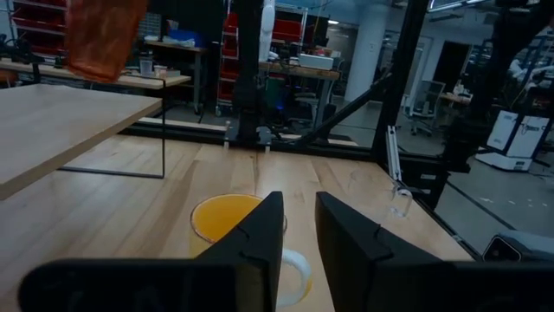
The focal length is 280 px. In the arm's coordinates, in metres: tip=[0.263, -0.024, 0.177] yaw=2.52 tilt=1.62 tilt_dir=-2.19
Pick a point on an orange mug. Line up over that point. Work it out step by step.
Orange mug: at (225, 220)
Spot straight below the gripper: below the picture
Offset right in the picture ≈ -0.051 m
Offset up in the picture ≈ 0.158 m
Picture right, in the arm's axes = (cos(yaw), sin(yaw)) = (cos(2.52), sin(2.52)) = (-0.813, 0.582)
Picture up, in the arm's axes = (-sin(yaw), cos(yaw)) = (-0.582, -0.813)
Move = offset right · picture right + offset up · picture up = -0.051 · (-0.813, 0.582) + 0.158 · (-0.582, -0.813) = (-0.050, -0.158) m
Goal = tip + move = (0.263, -0.024) + (-0.050, -0.158) = (0.213, -0.182) m
Distance to move = √((-0.050)² + (-0.158)²) = 0.166 m
Lined up to begin with (within 0.02 m)? 0.166 ≥ 0.02, so no
